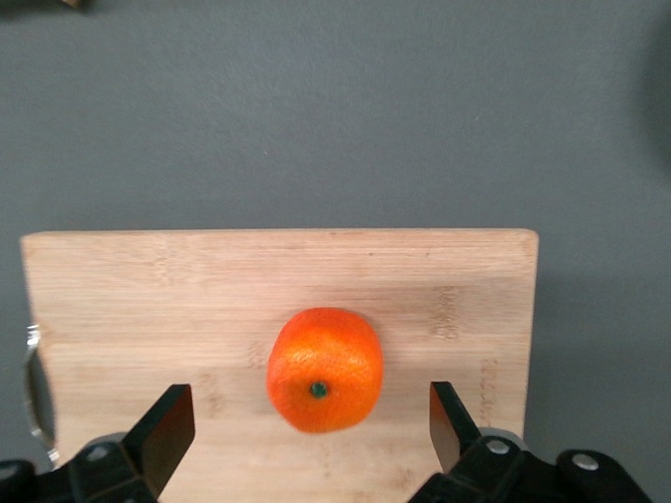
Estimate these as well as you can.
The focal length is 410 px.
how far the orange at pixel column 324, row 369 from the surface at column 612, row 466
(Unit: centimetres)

14 centimetres

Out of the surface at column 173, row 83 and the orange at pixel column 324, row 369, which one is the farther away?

the surface at column 173, row 83

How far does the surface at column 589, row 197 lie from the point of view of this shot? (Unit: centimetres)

26 centimetres

